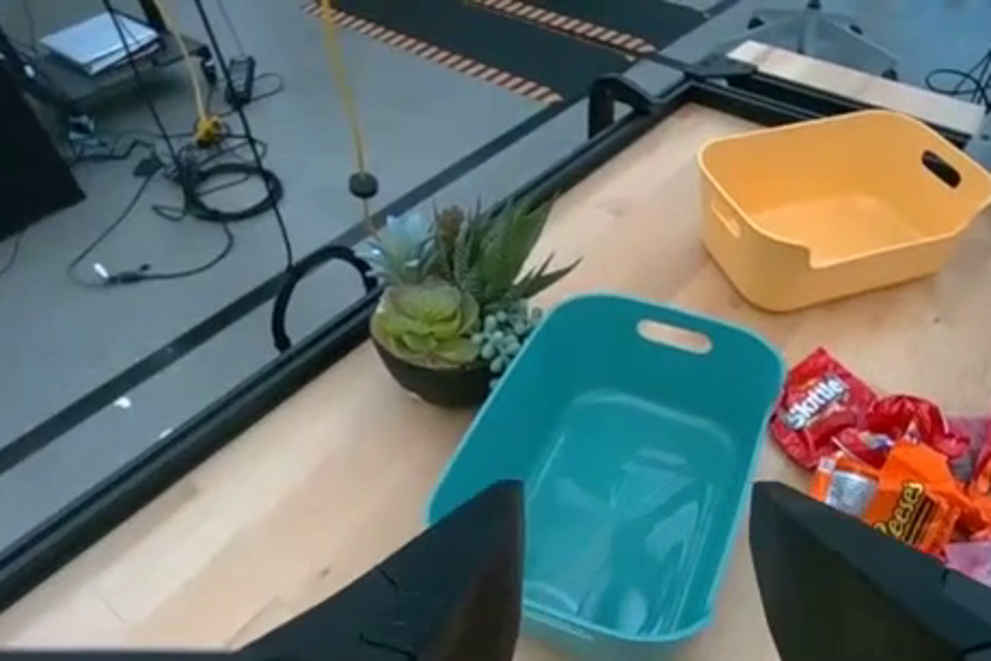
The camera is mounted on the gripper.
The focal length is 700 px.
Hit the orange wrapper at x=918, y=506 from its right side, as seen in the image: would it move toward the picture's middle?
yes
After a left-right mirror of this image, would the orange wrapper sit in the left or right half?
left
